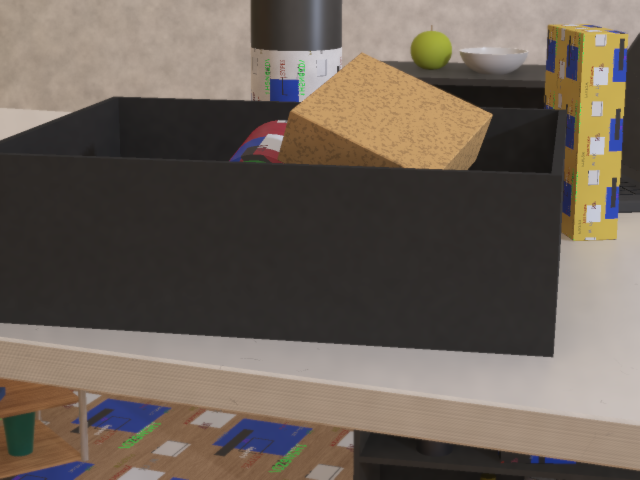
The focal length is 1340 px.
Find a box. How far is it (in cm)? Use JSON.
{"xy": [591, 123], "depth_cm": 115.5}
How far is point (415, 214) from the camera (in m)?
0.864
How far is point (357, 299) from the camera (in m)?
0.884
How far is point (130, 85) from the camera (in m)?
4.613
